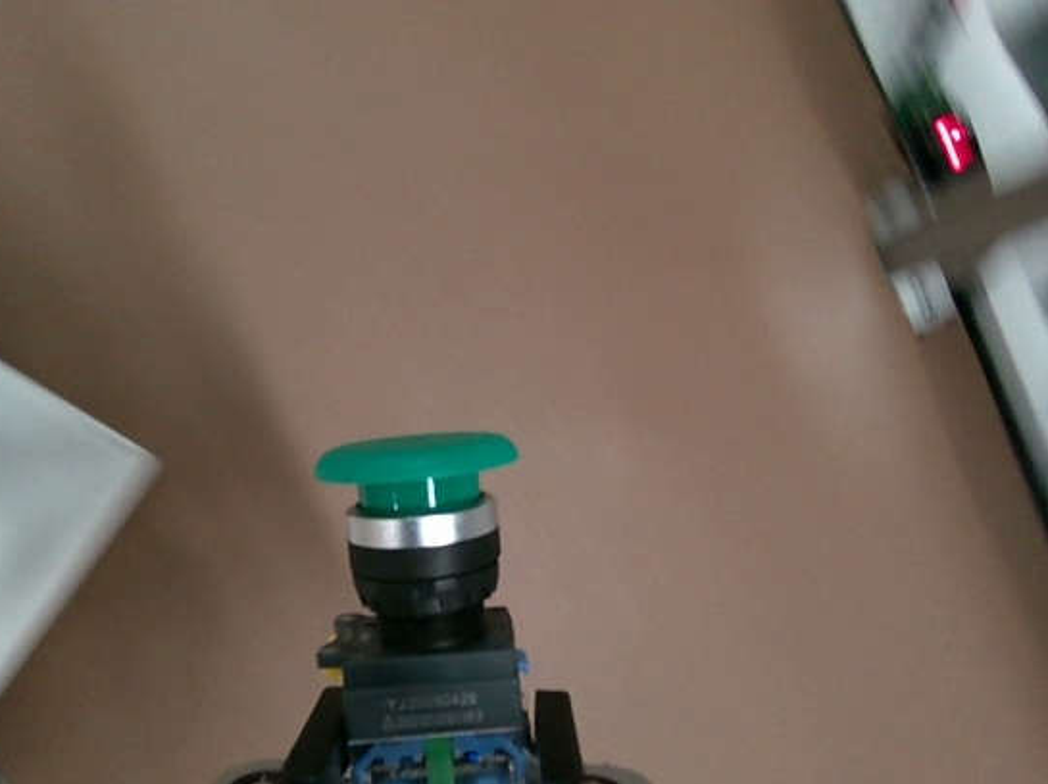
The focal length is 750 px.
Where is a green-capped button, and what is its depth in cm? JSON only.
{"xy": [406, 475], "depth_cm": 13.9}
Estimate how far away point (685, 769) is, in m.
0.432
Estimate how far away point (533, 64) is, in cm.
41.6
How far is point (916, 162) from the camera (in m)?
0.443
